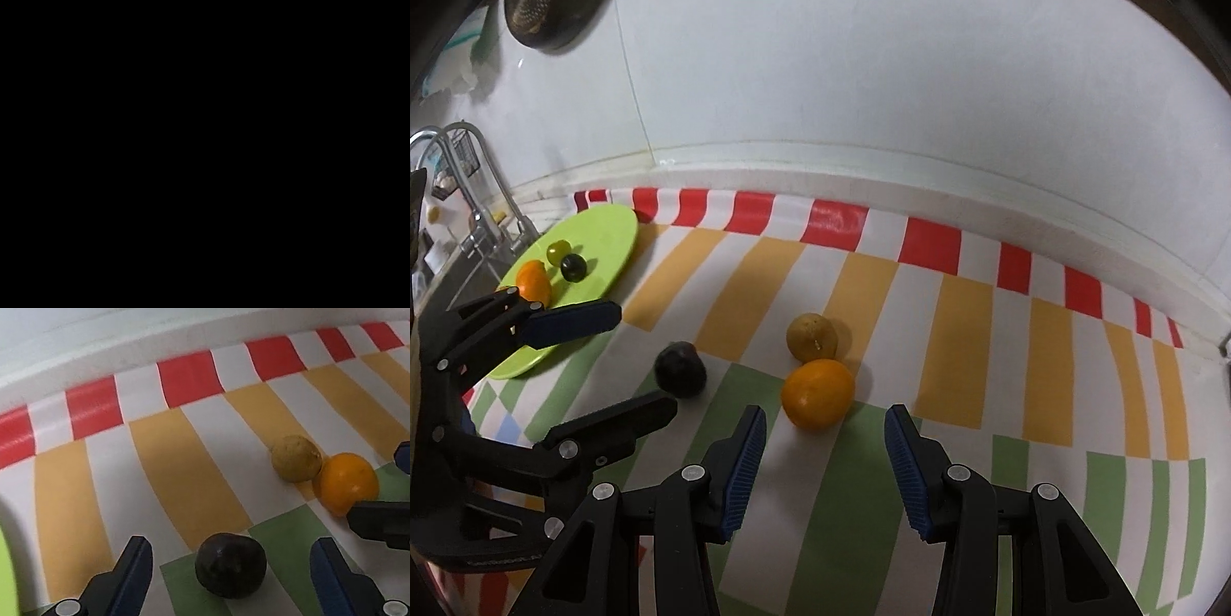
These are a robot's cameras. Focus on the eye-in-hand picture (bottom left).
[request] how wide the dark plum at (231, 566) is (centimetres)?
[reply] 3.0
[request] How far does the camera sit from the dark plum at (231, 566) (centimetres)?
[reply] 13.1
